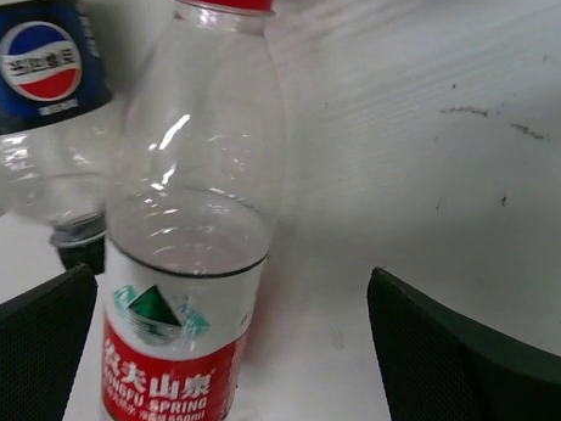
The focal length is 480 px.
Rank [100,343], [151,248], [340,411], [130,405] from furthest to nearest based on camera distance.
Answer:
1. [100,343]
2. [340,411]
3. [130,405]
4. [151,248]

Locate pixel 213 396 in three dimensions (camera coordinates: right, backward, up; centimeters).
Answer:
(-2.7, -18.5, -7.3)

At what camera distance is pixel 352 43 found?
17.2 centimetres

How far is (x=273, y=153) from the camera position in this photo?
193mm

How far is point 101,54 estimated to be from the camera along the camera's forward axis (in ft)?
0.657

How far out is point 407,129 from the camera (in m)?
0.178

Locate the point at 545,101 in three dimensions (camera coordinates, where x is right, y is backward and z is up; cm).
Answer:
(8.7, -16.2, 3.6)

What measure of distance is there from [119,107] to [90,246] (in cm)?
6.1

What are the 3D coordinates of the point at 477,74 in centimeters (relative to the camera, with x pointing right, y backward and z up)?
(6.6, -16.5, 4.6)

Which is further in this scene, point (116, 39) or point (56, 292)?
point (116, 39)

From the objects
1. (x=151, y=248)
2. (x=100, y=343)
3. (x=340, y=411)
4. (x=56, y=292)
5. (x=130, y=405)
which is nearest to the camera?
(x=56, y=292)

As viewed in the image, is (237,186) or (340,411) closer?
(237,186)

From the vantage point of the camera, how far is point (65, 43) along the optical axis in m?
0.165

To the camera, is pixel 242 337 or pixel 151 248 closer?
pixel 151 248

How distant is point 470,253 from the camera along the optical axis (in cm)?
19.0

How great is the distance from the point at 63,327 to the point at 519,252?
6.34 inches

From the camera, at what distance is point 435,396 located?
95mm

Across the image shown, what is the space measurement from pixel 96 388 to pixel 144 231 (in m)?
0.184

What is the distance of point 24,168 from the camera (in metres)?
0.174

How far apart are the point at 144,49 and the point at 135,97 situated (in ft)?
0.067

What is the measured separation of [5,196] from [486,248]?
0.626ft

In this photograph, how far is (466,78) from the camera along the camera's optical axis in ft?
0.545

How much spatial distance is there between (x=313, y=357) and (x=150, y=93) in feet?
0.473
